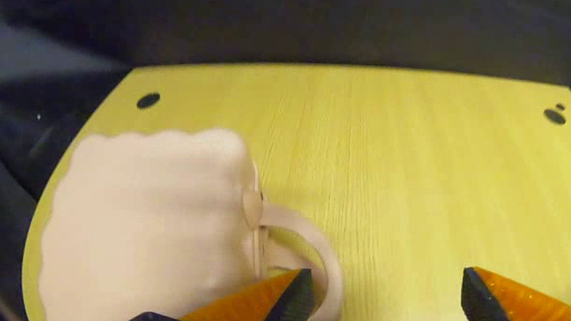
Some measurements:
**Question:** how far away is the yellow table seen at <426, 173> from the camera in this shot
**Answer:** 42.4 centimeters from the camera.

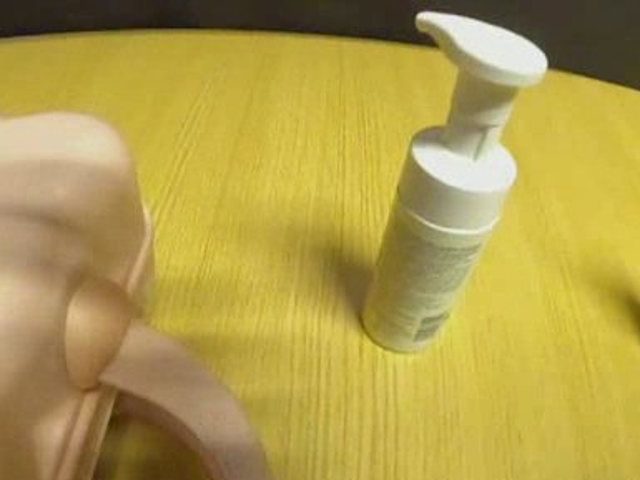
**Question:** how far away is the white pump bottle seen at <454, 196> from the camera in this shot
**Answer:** 19.7 centimeters from the camera.

